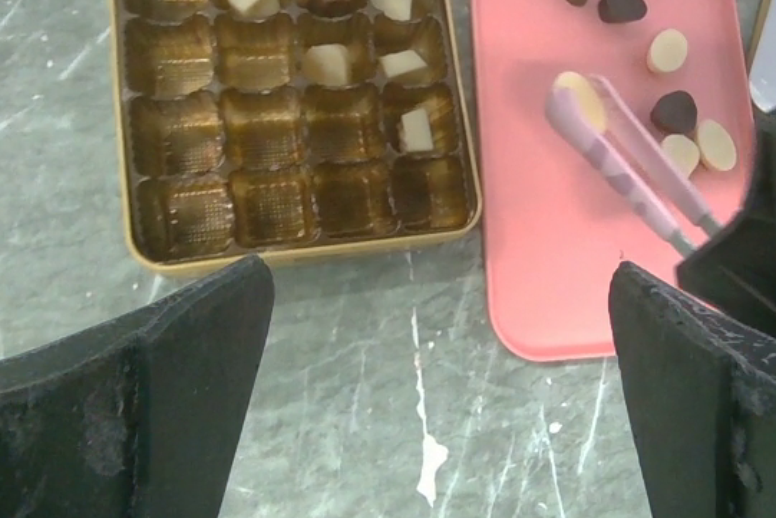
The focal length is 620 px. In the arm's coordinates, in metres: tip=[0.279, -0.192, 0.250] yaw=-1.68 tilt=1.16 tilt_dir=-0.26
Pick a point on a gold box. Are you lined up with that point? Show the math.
Gold box: at (118, 92)
Going straight down, the gripper lands at: (317, 317)
Offset right in the picture ≈ -0.111 m
Offset up in the picture ≈ 0.103 m
Picture right, in the arm's axes = (cos(yaw), sin(yaw)) = (cos(-1.68), sin(-1.68)) = (-0.109, -0.994)
Picture up, in the arm's axes = (-sin(yaw), cos(yaw)) = (0.994, -0.109)
Move = offset right · picture right + offset up · picture up = -0.111 · (-0.109, -0.994) + 0.103 · (0.994, -0.109) = (0.114, 0.099) m
Goal = tip + move = (0.279, -0.192) + (0.114, 0.099) = (0.393, -0.093) m
Length of the move = √(0.114² + 0.099²) = 0.151 m
Lined up (within 0.02 m)? 0.151 ≥ 0.02, so no
